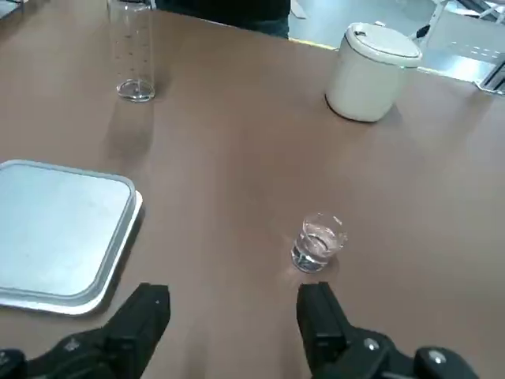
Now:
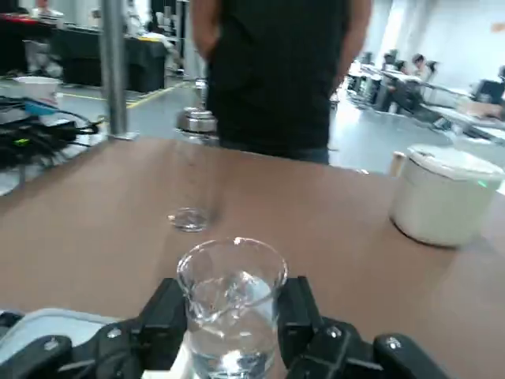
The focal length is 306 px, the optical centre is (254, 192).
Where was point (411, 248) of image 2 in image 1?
[333, 122]
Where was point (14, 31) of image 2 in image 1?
out of view
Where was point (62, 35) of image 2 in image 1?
out of view
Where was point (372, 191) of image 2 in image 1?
[318, 68]
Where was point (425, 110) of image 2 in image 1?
out of view
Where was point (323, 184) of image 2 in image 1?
[272, 58]
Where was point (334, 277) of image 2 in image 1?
[259, 143]
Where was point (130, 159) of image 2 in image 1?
[72, 22]
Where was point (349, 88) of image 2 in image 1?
out of view
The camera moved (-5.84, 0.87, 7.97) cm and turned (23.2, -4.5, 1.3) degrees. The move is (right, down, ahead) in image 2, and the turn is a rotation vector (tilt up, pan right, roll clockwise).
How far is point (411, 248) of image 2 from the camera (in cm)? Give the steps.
Same point in image 1: (333, 122)
Lens distortion: small
With the camera's turn undone = (333, 122) rotated by (-23.2, 4.5, -1.3) degrees = (358, 245)
Shift in x = 358 - 411 = -53 px
Pixels from centre = 358 - 254 = 104 px
Depth = (focal length · move right - pixels from centre · move ahead) / shift = (306 · (-5.84) - 104 · 7.97) / (-53) = (-1787.04 - 828.88) / (-53) = -2615.92 / (-53) = 49.4 cm
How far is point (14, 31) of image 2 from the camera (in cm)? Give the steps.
Same point in image 1: out of view, so can't triangulate
Depth ≈ 492.1 cm
